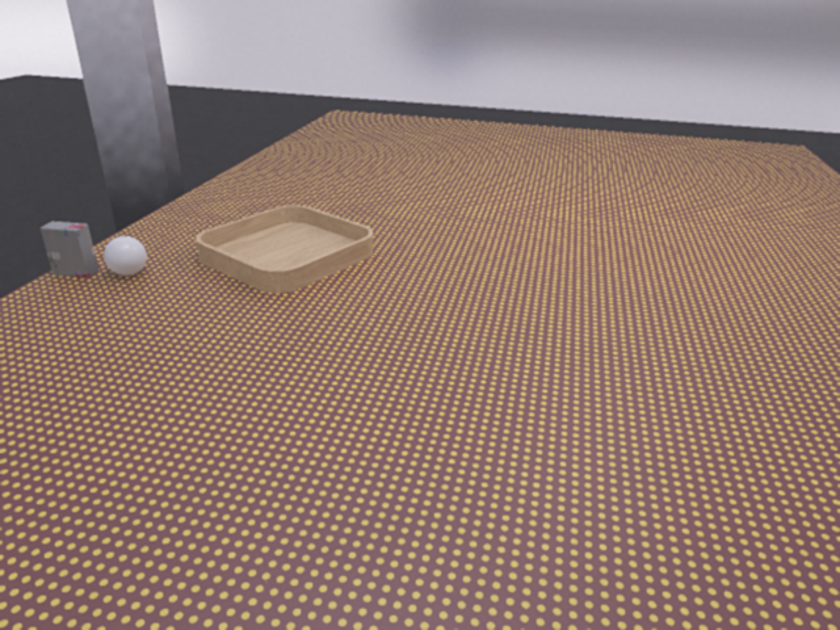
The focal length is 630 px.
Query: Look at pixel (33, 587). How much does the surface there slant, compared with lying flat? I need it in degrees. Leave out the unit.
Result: 0
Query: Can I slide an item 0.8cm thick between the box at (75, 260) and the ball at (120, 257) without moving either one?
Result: Yes.
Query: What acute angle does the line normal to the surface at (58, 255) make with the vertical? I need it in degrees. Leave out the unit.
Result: 90
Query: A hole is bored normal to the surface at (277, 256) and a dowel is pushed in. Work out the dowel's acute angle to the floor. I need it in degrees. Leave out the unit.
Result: 90
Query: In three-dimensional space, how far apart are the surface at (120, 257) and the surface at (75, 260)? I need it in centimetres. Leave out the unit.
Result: 5.0
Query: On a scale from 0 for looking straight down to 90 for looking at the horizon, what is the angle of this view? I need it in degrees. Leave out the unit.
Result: 61
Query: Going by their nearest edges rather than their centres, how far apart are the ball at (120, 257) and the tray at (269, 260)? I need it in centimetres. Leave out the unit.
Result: 5.2
